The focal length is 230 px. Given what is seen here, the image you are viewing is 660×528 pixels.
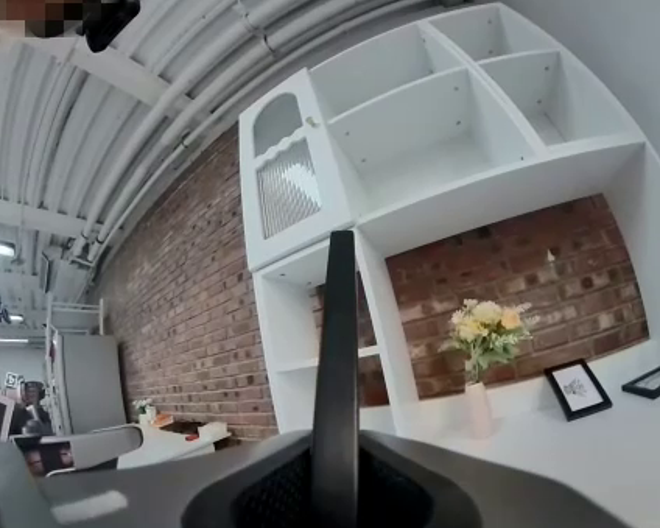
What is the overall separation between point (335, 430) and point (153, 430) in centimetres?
163.6

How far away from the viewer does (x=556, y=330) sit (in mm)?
473

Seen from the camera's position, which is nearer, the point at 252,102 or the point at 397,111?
the point at 397,111

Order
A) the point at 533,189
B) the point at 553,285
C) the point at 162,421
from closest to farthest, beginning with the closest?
the point at 533,189, the point at 553,285, the point at 162,421

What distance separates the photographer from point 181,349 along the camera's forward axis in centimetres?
117.1

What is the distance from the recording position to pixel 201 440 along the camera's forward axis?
2.475 feet

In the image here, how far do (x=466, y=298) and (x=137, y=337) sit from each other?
2143mm

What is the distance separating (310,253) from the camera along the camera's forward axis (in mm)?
522

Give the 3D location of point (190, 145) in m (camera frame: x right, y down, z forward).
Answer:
(-0.973, -0.871, 1.514)

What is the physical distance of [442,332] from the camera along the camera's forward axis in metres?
0.62

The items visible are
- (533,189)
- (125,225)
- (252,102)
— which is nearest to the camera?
(533,189)

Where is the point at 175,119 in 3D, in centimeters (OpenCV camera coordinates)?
(-104.2, -103.2, 139.0)

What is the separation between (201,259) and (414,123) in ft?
3.87

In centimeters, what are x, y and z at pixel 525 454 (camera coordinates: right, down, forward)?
(34.6, 31.2, 24.8)

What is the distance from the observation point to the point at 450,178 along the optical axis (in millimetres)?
642

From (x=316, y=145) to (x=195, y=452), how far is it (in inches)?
45.79

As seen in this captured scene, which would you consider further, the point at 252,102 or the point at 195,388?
the point at 252,102

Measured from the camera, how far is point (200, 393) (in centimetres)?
102.6

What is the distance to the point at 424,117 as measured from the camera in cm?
60.4

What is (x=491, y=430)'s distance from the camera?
1.170ft

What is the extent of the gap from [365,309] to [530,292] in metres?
0.50

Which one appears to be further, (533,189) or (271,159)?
(271,159)

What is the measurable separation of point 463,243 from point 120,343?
264.6 centimetres
